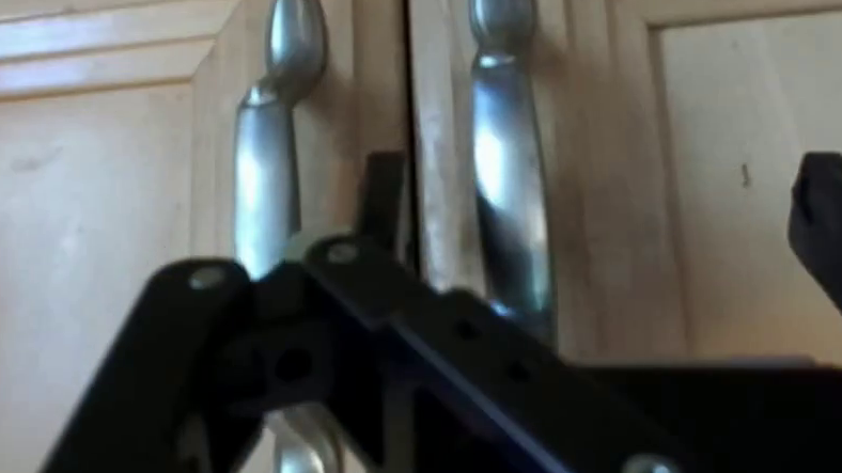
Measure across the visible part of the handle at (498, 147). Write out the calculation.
Real size ≈ 1.4 cm
Opposite edges: (473, 149), (539, 145)
Size in pixels = √((539 − 473)² + (149 − 145)²) = 66 px
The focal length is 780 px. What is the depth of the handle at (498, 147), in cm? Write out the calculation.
Depth = focal length × real size / size in pixels = 780 × 1.4 / 66 = 16.5 cm
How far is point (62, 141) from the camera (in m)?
0.211
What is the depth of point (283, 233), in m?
0.162
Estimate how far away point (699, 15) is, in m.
0.193
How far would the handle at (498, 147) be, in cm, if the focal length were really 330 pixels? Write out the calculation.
Depth = focal length × real size / size in pixels = 330 × 1.4 / 66 = 7.0 cm
